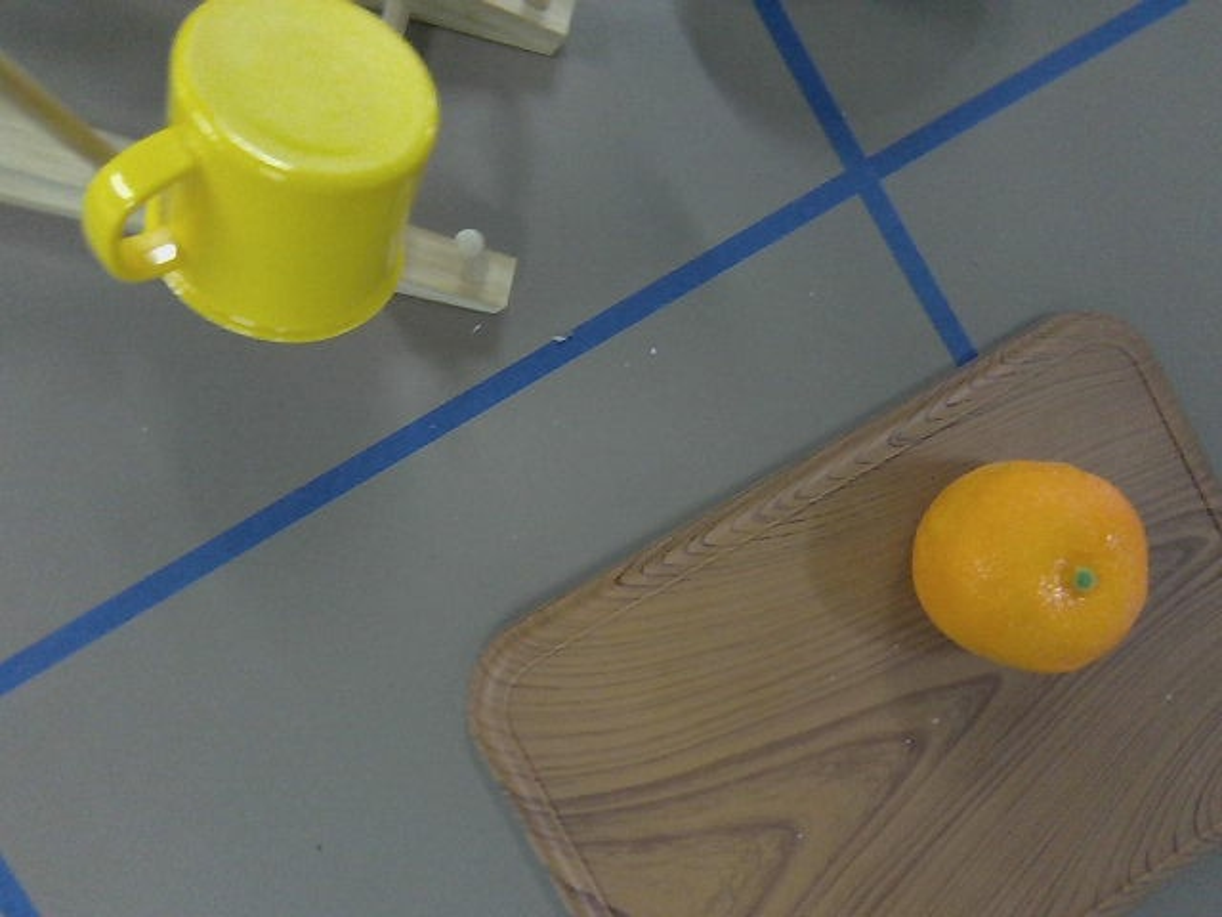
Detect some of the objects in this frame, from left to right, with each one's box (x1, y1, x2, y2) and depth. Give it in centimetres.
1. wooden mug rack: [0, 0, 575, 313], 26.3 cm
2. yellow mug: [82, 0, 439, 342], 21.8 cm
3. brown wooden tray: [470, 315, 1222, 917], 32.6 cm
4. orange fruit: [911, 460, 1148, 672], 28.4 cm

